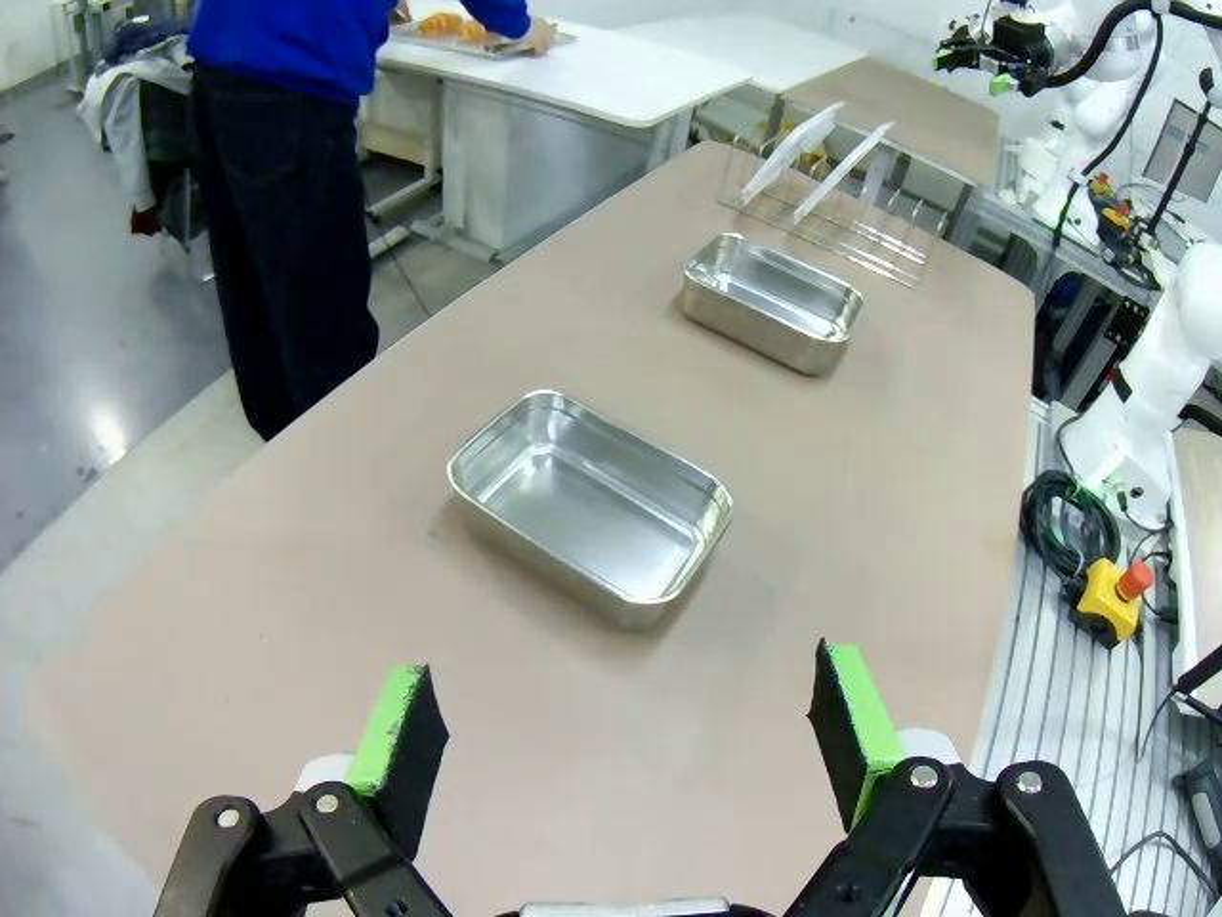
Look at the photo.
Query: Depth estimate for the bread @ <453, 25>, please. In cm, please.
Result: 140.2 cm
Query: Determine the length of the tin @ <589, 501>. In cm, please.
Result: 19.0 cm
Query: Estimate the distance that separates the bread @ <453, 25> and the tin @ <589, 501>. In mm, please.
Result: 1437 mm
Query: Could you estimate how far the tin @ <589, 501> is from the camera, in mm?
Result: 536 mm
